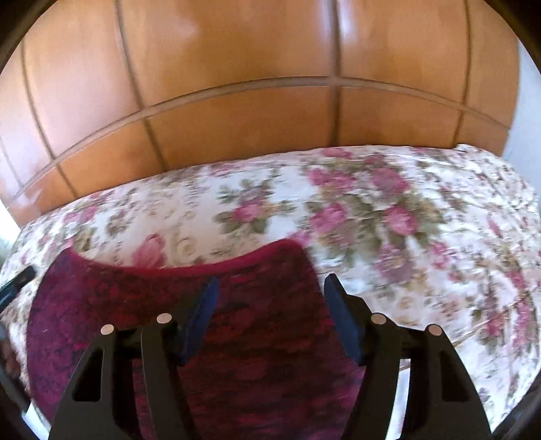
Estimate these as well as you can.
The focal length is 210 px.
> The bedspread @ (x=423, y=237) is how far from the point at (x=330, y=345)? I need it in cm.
It's about 19.9 cm.
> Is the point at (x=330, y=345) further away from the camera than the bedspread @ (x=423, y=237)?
No.
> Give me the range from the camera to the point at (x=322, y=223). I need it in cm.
I'd say 25.7 cm.
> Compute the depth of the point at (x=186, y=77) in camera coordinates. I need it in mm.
Roughly 298 mm from the viewpoint.
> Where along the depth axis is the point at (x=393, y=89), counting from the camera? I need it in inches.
I'd estimate 12.5 in.
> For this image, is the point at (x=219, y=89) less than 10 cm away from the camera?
No.
